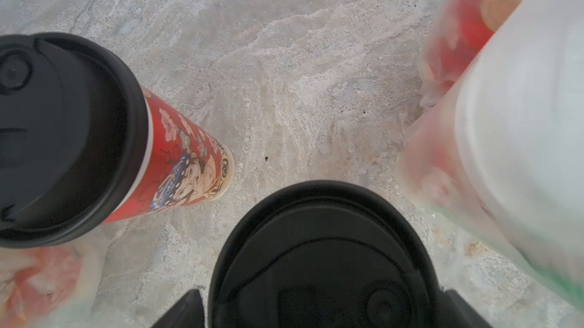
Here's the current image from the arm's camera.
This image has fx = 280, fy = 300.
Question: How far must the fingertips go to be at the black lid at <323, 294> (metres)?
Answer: approx. 0.004 m

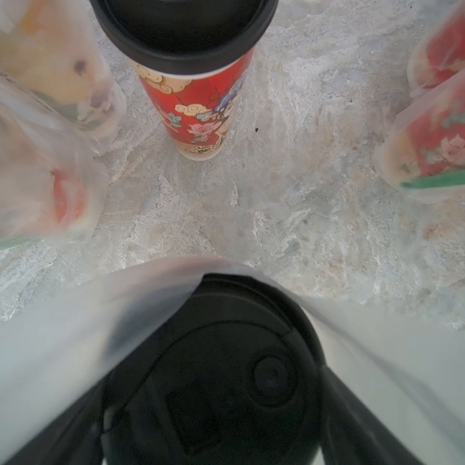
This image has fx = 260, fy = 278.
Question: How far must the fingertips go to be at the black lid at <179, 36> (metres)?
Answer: approx. 0.131 m

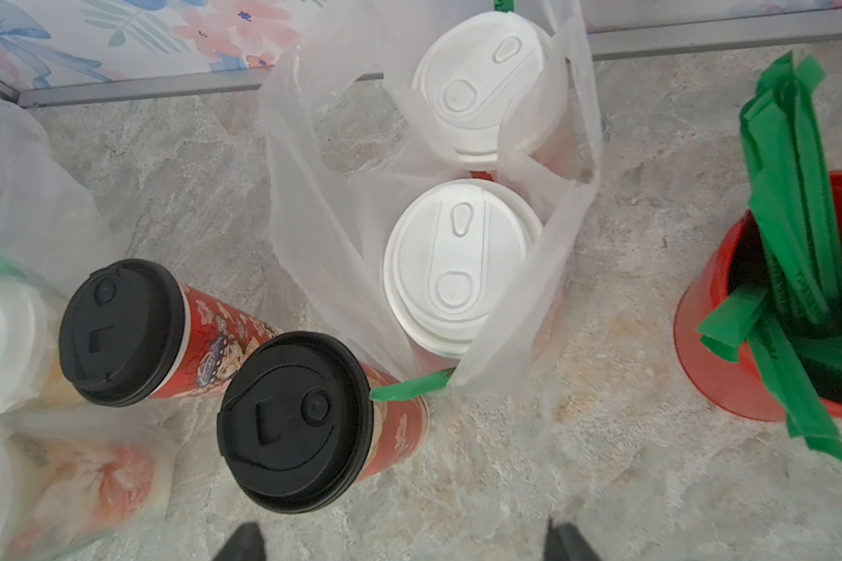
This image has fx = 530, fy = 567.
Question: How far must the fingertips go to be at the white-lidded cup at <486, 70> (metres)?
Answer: approx. 0.247 m

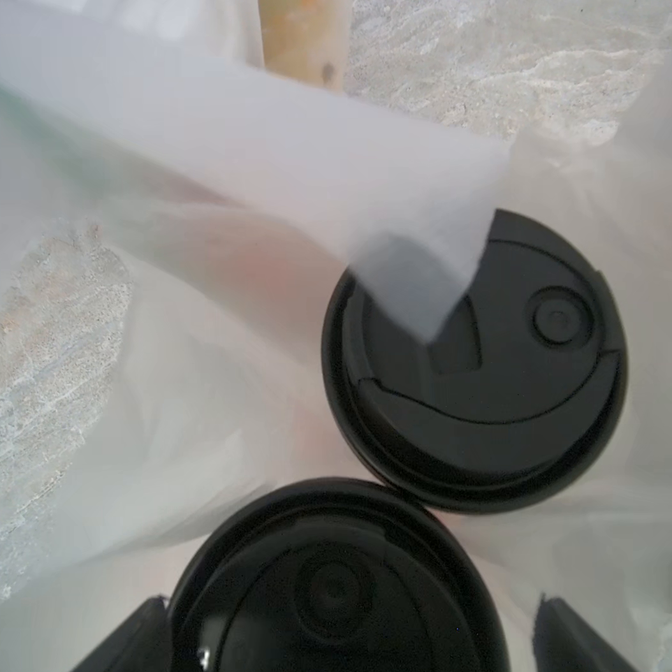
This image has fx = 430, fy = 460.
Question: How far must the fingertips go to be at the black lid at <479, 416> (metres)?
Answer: approx. 0.057 m

